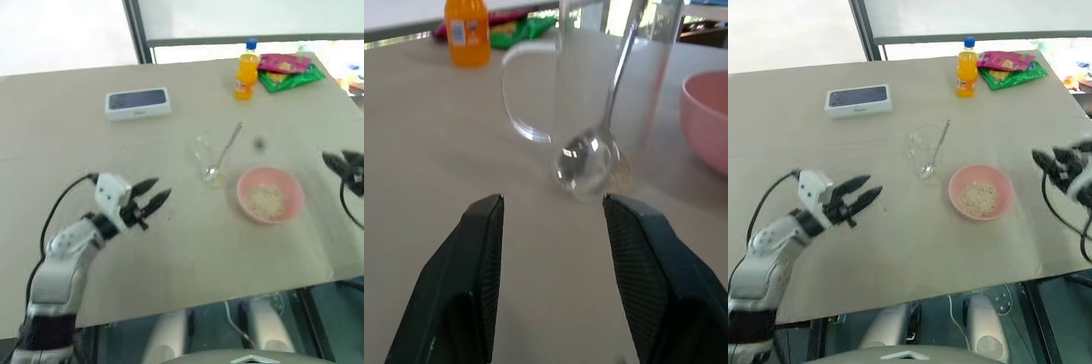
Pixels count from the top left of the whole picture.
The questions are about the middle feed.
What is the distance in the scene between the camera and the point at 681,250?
67mm

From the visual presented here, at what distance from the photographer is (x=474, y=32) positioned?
416mm

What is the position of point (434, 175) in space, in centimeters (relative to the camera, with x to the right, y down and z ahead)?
(-8.3, -0.5, 21.9)

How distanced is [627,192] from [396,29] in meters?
0.744

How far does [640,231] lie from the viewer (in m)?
0.073

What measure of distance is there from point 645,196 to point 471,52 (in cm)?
35.0

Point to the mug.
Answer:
[607,83]

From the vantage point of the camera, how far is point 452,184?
211 mm

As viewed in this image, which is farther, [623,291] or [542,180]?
[542,180]

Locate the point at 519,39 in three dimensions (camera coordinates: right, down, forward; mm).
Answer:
(-49, -261, 542)

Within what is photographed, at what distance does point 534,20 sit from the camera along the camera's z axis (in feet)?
1.982

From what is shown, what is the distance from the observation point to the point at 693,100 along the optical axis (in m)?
0.209

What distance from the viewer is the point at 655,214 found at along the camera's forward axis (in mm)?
78

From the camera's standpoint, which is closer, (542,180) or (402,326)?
(402,326)

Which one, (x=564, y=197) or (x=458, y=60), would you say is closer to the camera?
(x=564, y=197)

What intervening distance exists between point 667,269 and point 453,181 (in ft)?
0.585

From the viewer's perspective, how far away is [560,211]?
193 millimetres

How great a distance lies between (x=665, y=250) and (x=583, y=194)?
5.56 inches
